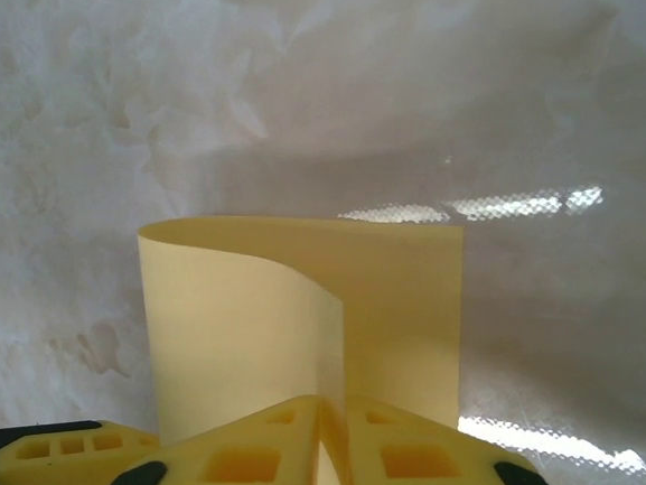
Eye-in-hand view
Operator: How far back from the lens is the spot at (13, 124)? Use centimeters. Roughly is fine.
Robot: approx. 22 centimeters
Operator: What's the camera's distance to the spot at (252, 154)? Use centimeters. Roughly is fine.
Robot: approx. 13 centimeters
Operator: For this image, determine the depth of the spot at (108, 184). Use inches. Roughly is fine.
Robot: approx. 7 inches
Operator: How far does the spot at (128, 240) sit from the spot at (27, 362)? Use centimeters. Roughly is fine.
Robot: approx. 15 centimeters
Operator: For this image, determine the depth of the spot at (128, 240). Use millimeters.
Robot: approx. 181 millimeters
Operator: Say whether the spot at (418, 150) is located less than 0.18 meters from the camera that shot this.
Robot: yep
